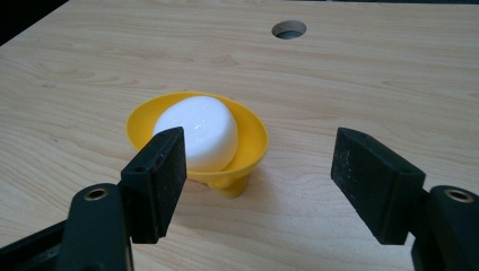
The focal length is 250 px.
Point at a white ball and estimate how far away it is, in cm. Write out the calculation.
Location: (200, 113)
Endpoints: (175, 104), (229, 161)
Apparent span = sqrt((229 - 175)^2 + (161 - 104)^2) = 79 px
Actual span: about 6.6 cm
Depth = focal length * actual span / apparent span = 250 * 6.6 / 79 = 20.9 cm
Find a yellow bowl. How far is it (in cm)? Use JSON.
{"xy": [226, 181], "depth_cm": 17.8}
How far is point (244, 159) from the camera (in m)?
0.191
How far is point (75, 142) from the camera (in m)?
0.288
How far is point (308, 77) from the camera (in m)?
0.291
